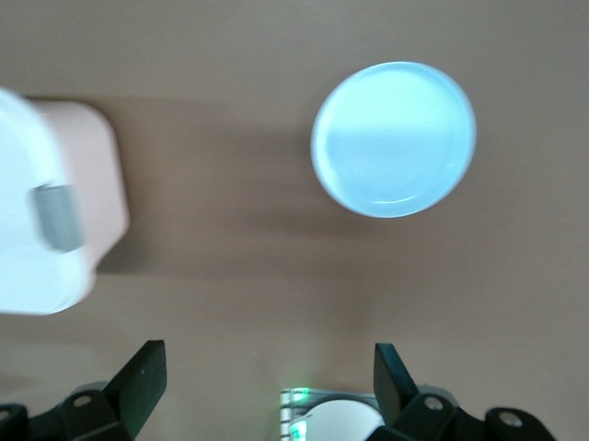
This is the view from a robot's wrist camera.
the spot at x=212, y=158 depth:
46.4 cm.
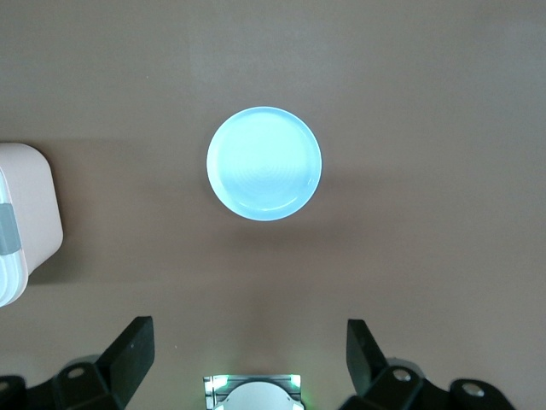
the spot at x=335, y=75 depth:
51.2 cm.
